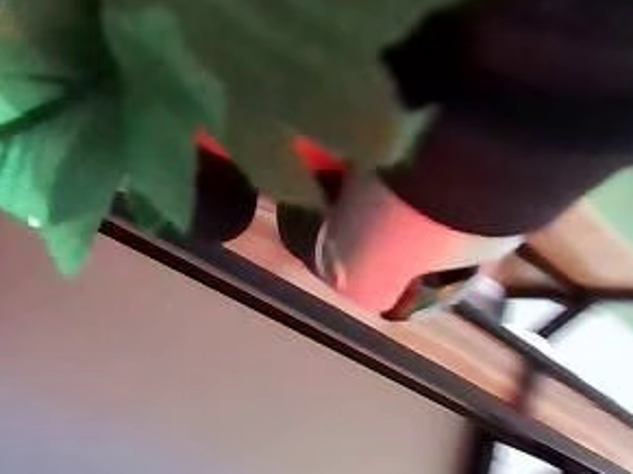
What is the distance between the spot at pixel [499, 81] and the spot at pixel [246, 90], measured point to point in inches?
1.3
Give me the depth of the spot at pixel [305, 70]. Answer in inches.
3.2
The spot at pixel [555, 75] is how far from the camera in inches?
2.9
depth of the spot at pixel [560, 94]
Answer in inches.
3.0
does the spot at pixel [423, 196] exceed 6.4 inches in distance from the camera
Nope.
For the log: distance between the spot at pixel [560, 94] and the spot at pixel [305, 70] in inches?
1.2
Please report the distance between the lens and the spot at pixel [246, 90]. Answer in inches.
3.5
